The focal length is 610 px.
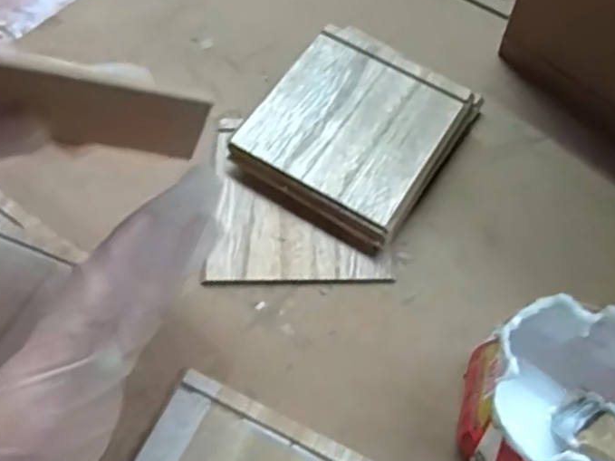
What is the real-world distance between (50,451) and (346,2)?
34.3 cm

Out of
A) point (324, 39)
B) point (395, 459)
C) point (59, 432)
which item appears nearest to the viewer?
point (59, 432)

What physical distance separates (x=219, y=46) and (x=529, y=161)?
220mm

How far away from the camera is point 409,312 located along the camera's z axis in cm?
33.0

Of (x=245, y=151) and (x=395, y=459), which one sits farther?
(x=245, y=151)

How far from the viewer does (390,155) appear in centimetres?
34.4

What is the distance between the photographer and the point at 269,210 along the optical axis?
1.174 ft

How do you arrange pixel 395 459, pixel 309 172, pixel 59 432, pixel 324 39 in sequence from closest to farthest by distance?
pixel 59 432 → pixel 395 459 → pixel 309 172 → pixel 324 39

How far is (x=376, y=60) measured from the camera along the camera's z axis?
0.375 metres

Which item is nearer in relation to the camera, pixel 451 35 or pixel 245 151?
pixel 245 151

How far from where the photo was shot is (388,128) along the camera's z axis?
352mm

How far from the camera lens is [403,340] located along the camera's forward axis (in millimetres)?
323

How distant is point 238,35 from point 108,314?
260 mm

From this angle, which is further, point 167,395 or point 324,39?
point 324,39

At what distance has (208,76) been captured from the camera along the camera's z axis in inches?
15.71

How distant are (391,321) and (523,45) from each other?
0.208m

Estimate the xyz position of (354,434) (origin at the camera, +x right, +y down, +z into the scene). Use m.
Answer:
(0.024, 0.099, 0.302)

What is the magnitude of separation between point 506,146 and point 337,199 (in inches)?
4.90

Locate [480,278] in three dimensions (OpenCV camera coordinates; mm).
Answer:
(99, 27, 340)

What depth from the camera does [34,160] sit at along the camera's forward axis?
1.239 feet

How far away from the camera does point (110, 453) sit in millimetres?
307

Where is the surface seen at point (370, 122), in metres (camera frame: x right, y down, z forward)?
(0.038, -0.064, 0.355)

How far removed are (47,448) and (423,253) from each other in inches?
8.37
